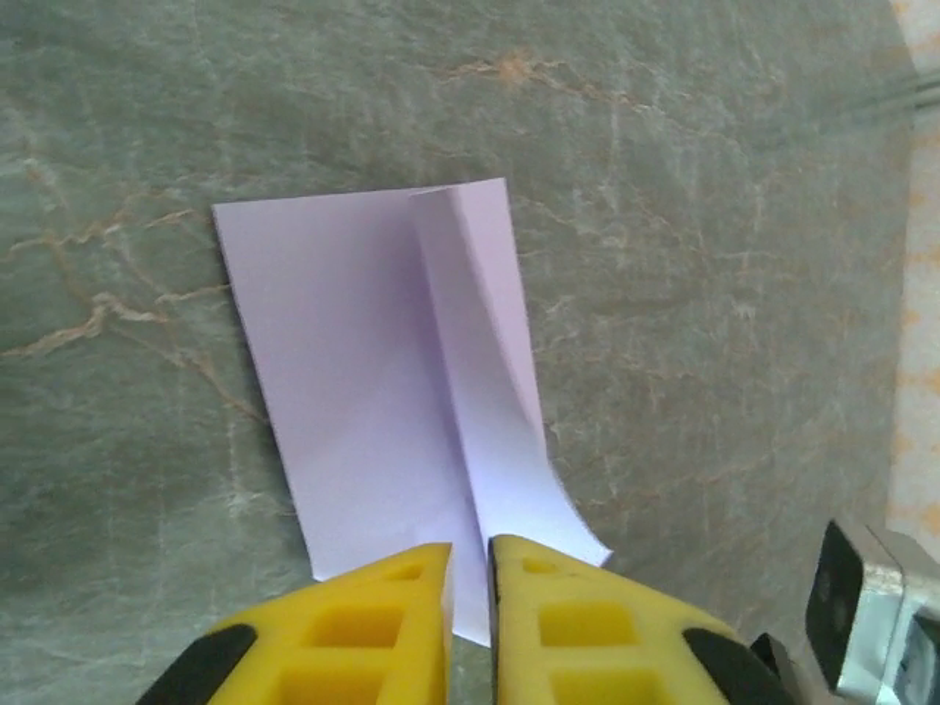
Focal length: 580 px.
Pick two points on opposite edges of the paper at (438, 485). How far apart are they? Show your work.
True span ≈ 14.7 cm
Endpoints: (356, 194), (483, 642)
Apparent span = sqrt((483 - 356)^2 + (642 - 194)^2) = 466 px
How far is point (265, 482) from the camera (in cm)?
14.3
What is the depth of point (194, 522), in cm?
13.2
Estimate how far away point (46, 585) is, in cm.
11.4
